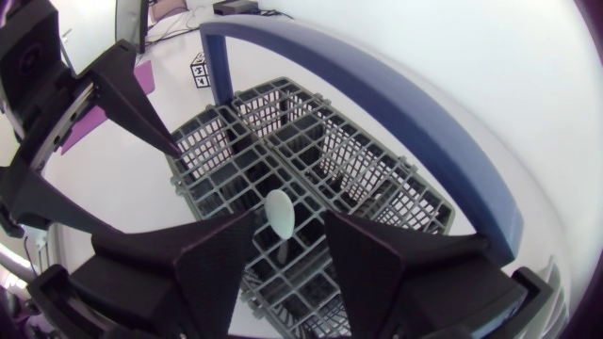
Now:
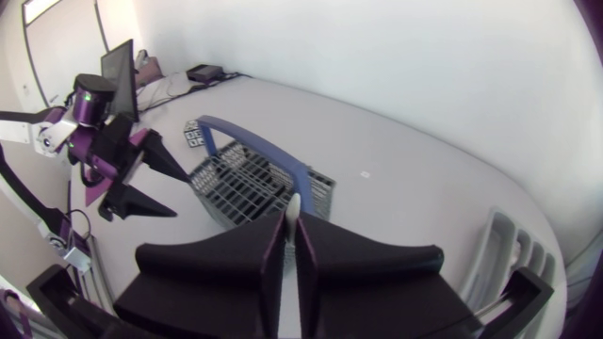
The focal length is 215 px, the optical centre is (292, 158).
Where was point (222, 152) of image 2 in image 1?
[243, 99]
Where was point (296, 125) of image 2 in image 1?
hidden
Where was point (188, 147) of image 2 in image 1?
[195, 88]
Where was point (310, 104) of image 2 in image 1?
hidden
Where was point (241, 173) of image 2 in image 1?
[272, 149]
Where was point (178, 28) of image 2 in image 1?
out of view
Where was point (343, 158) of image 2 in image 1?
hidden
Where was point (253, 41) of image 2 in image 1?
out of view
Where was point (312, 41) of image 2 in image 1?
out of view
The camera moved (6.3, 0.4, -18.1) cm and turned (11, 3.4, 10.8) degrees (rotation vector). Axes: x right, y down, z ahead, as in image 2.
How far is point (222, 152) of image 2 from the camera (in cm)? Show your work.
Match in image 1: (243, 99)
Lens distortion: small
Without the rotation = (243, 99) rotated by (-11, -3.4, -10.8) degrees = (225, 152)
Shift in x = 225 - 222 = 3 px, too small to triangulate
Estimated depth ≈ 38.8 cm
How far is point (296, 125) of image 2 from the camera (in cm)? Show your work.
Match in image 1: hidden, so can't triangulate
Estimated depth ≈ 64.1 cm
